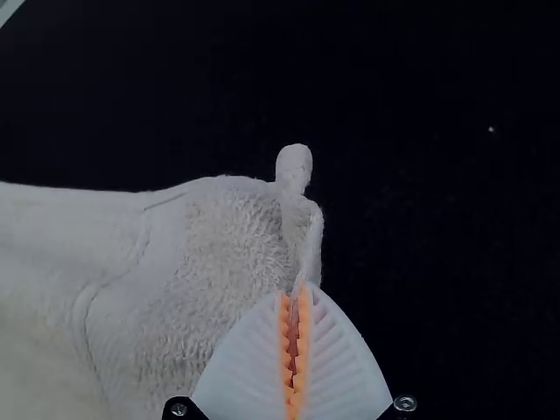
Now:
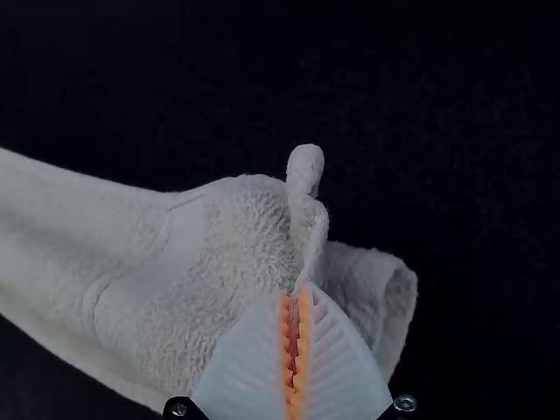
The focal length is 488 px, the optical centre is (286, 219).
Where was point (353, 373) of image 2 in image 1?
moved
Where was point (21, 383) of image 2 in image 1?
out of view
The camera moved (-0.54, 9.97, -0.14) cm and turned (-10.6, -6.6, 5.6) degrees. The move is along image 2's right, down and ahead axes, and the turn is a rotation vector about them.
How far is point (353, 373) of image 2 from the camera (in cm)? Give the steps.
Match in image 1: it moved, so can't triangulate
Depth by eye ≈ 9.5 cm
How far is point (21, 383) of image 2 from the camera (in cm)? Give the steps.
Match in image 1: out of view, so can't triangulate
Depth by eye ≈ 23.2 cm
